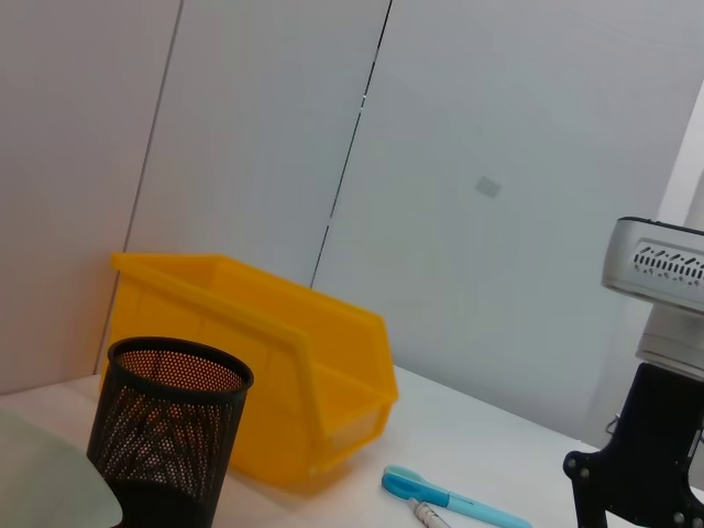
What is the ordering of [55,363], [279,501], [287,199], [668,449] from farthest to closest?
1. [287,199]
2. [55,363]
3. [279,501]
4. [668,449]

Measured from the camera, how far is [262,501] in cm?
46.6

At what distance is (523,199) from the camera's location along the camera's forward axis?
2.845 ft

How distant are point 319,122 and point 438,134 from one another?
170 millimetres

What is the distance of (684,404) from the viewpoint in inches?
13.27

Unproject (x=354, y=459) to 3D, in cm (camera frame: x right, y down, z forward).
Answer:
(0.9, 16.4, 57.3)

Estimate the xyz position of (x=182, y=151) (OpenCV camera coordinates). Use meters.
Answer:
(-0.147, -0.105, 0.608)

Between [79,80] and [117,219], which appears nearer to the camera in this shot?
[79,80]

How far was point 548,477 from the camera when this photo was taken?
0.66m

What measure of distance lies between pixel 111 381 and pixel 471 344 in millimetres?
614

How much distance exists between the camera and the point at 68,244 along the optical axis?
0.52m

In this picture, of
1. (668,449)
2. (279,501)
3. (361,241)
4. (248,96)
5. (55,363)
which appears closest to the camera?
(668,449)

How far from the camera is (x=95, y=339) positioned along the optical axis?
58.4 cm

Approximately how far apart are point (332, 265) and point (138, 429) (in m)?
0.61

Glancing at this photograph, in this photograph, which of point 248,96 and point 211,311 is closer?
point 211,311

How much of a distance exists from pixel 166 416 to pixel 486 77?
26.50 inches

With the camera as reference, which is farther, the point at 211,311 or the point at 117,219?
the point at 117,219

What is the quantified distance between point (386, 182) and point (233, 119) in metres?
0.31

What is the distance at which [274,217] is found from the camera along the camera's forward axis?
31.57 inches

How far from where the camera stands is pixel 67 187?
1.651 ft

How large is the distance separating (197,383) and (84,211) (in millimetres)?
189

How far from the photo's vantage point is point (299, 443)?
0.47 m

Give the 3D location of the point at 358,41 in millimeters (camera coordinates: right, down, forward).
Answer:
(17, -287, 856)
